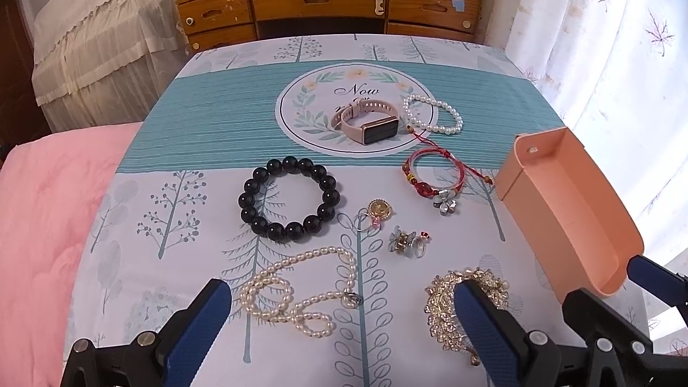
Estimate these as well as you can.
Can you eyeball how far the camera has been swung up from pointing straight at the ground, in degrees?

36°

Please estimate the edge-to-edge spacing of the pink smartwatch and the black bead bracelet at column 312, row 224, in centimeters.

5.2 centimetres

